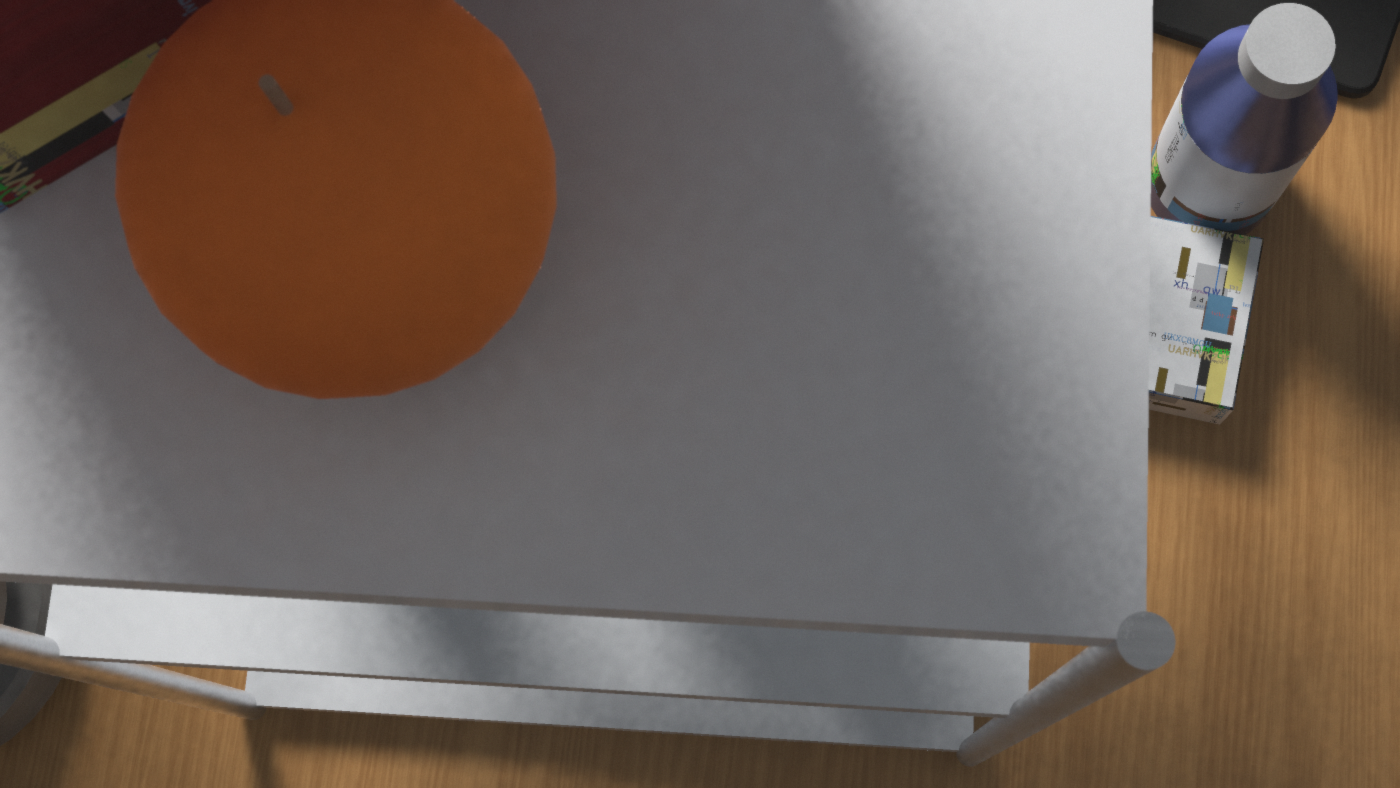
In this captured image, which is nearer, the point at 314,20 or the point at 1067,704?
the point at 314,20

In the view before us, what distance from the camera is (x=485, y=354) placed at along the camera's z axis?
351 mm

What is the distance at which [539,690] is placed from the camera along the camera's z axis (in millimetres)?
723

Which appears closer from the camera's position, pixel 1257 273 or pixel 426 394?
pixel 426 394

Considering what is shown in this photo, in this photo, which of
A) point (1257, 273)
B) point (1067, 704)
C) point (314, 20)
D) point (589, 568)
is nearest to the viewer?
point (314, 20)

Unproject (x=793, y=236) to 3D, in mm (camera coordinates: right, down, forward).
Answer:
(18, -30, 352)

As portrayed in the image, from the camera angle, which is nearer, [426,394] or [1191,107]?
[426,394]

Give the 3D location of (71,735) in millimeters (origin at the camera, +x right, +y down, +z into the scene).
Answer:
(-251, 137, 744)

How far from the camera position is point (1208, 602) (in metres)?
0.728

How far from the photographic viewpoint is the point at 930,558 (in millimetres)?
336

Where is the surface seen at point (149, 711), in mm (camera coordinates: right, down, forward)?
(-220, 127, 744)

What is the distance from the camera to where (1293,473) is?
0.738 meters

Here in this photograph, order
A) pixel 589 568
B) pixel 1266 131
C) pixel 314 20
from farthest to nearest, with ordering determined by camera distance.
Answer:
1. pixel 1266 131
2. pixel 589 568
3. pixel 314 20

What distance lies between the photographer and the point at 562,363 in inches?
13.75

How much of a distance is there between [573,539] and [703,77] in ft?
0.307

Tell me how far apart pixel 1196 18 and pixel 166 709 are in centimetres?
50.9

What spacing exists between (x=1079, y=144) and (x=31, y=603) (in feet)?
1.681

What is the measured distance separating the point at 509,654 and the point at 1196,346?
0.328 metres

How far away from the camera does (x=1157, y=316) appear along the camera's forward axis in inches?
28.71

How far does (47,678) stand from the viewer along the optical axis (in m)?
0.734

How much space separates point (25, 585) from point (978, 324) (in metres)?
0.499

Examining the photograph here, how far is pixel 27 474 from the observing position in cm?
35.1

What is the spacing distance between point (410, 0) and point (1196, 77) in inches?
17.24
